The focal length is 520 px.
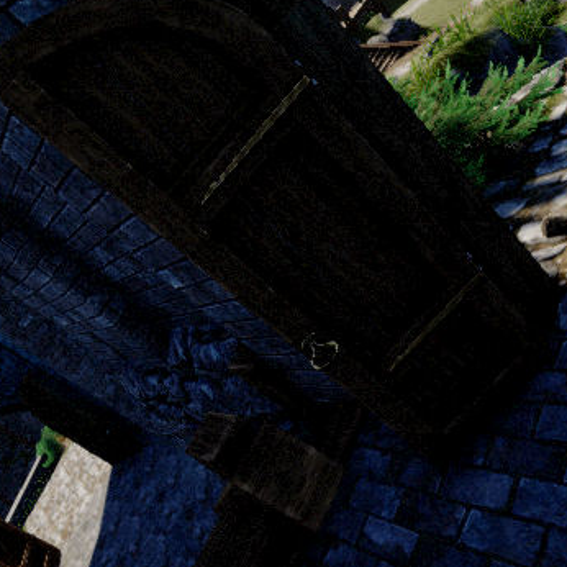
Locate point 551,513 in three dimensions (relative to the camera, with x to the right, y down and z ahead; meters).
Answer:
(1.09, 0.95, 2.20)

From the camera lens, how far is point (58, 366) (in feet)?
34.5

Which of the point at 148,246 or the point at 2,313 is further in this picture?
the point at 2,313

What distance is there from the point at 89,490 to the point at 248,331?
1325 centimetres

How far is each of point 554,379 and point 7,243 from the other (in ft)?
14.3

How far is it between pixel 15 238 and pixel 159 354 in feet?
5.74

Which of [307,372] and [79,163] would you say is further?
[307,372]

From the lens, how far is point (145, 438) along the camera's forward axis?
13690mm

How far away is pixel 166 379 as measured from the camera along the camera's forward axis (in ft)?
18.0

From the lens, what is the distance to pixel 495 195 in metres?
4.13

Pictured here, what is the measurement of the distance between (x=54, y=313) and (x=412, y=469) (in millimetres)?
4671

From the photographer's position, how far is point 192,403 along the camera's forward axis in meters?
5.37

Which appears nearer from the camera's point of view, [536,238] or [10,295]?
[536,238]

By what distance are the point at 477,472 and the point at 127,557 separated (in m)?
10.0

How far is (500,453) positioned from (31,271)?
423 centimetres

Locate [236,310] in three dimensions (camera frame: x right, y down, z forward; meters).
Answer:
(-0.30, 0.17, 3.17)

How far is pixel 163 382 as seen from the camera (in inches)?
222

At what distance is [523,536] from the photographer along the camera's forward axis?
221 centimetres

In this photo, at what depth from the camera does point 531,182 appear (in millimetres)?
3990

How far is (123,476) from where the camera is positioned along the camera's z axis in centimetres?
1310

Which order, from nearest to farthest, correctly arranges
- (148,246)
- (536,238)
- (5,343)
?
(148,246), (536,238), (5,343)

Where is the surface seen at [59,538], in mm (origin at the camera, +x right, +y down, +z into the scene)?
(-6092, 6916, 13524)

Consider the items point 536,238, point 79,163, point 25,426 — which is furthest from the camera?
point 25,426
